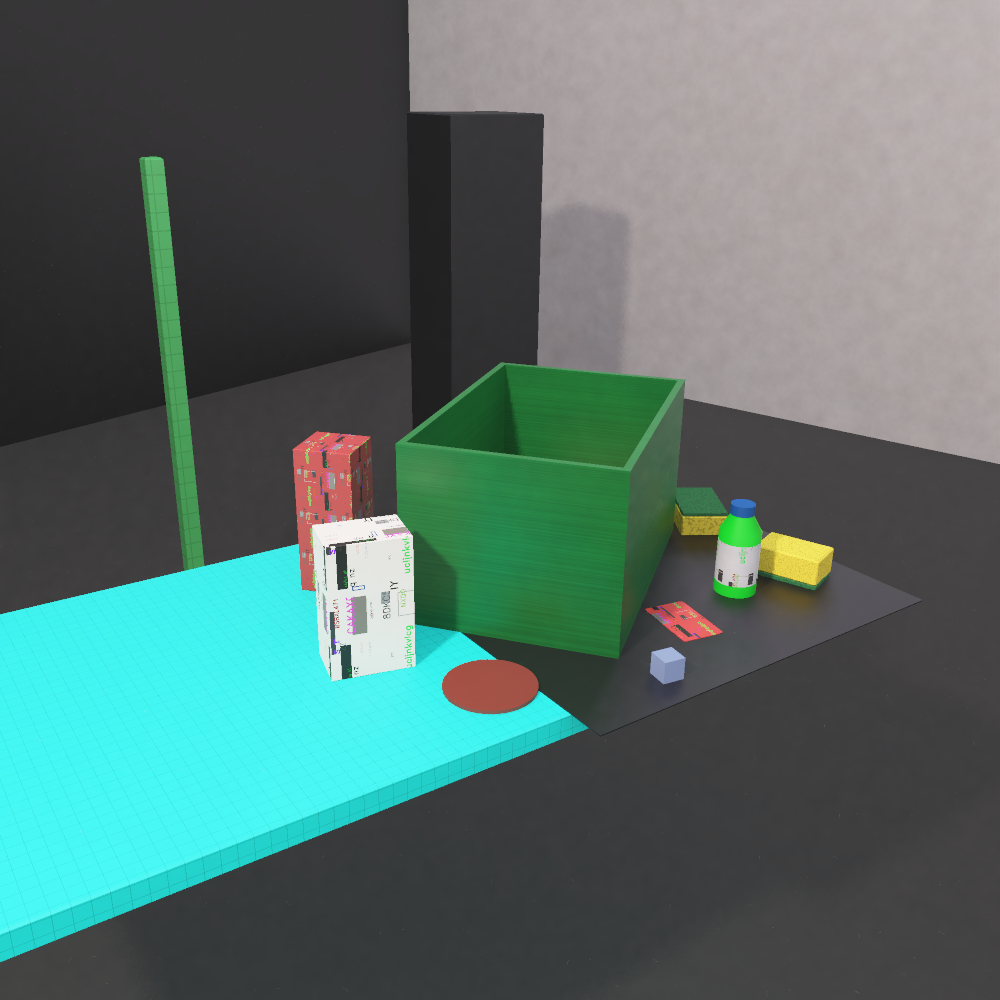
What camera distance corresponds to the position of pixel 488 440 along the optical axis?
1443 mm

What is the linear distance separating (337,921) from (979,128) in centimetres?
348.4

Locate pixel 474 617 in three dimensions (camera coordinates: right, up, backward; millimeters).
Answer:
(-29, -134, -1195)

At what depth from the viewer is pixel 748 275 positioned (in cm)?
448.8

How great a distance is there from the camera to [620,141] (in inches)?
184.47

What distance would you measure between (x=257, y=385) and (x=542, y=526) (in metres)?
4.054

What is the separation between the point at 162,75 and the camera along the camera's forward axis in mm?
4256

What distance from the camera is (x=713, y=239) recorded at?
454.1cm

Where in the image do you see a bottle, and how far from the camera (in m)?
(738, 551), 1.274 m

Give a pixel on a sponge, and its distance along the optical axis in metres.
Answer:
[794, 561], 1.322 metres

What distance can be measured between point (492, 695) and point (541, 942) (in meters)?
0.891

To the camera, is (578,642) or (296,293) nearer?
(578,642)

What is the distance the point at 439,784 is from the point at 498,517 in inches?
11.72

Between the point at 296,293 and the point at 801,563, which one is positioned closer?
the point at 801,563

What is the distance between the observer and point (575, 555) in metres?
1.128

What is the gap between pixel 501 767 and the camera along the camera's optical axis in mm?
2227

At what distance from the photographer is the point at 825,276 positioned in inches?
168.55

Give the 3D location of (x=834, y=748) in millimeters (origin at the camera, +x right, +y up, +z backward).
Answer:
(734, -546, -2306)

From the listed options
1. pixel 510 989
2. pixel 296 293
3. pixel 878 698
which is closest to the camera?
pixel 510 989
